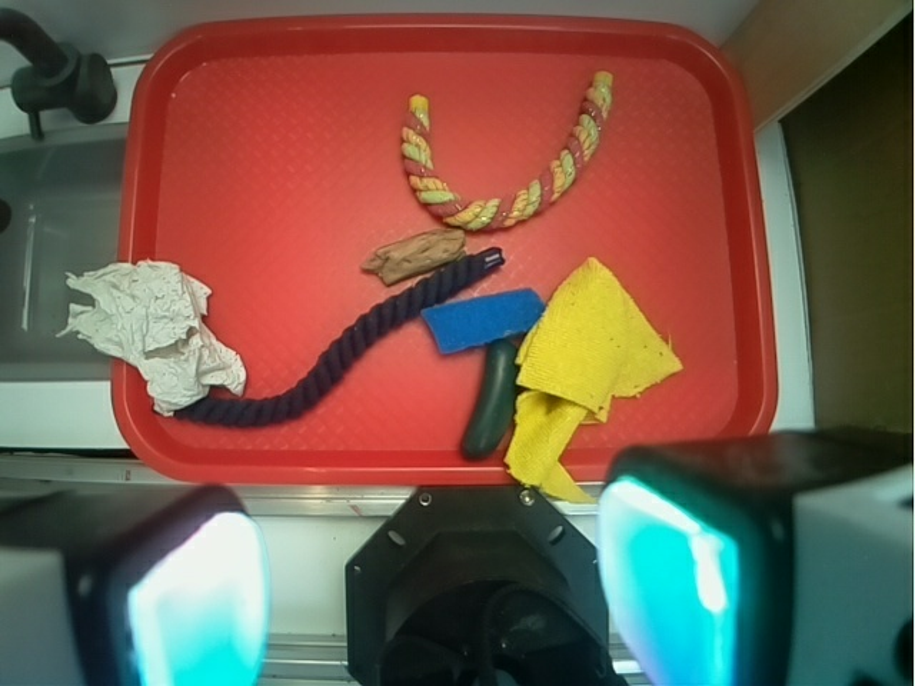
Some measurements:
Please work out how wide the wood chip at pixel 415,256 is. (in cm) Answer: Around 2.3 centimetres, I'd say.
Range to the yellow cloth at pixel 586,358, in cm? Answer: I'd estimate 26.2 centimetres.
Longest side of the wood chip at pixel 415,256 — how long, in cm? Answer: I make the wood chip at pixel 415,256 about 6.4 centimetres.
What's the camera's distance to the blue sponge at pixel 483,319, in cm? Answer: 27.6 centimetres, roughly.
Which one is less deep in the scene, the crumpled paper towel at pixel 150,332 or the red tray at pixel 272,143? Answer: Going with the crumpled paper towel.
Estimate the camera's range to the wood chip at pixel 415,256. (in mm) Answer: That's 286 millimetres.
